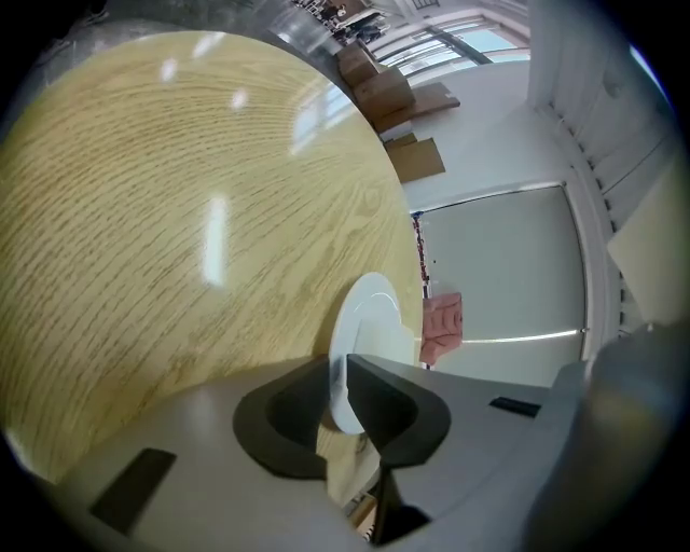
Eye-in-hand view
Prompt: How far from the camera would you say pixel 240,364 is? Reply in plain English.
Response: The camera is 6.7 centimeters from pixel 240,364.

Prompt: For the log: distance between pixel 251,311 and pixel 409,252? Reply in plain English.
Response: ~29.9 centimeters

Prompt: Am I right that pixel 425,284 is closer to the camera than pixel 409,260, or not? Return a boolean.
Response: false

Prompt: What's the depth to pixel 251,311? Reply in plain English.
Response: 6.5 centimeters from the camera.

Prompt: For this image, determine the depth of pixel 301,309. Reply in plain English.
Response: Estimated at 8.8 centimeters.

